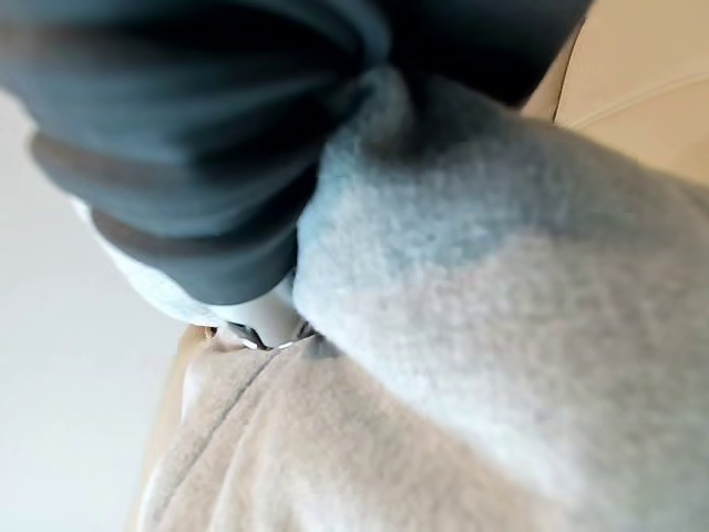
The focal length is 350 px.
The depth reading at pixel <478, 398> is 8.2 centimetres.
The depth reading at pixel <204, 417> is 9.3 centimetres.
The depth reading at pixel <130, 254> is 8.0 centimetres.
